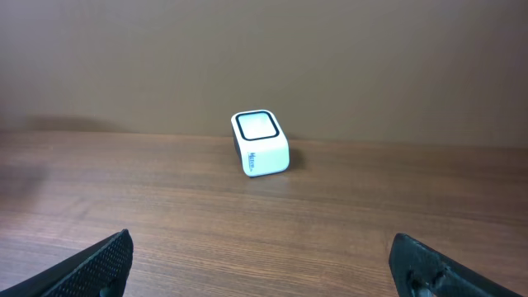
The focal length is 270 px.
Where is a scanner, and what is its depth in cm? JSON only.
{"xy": [260, 142], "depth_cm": 48.4}
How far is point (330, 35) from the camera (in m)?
0.517
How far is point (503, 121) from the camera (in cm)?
52.2
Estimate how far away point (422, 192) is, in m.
0.425
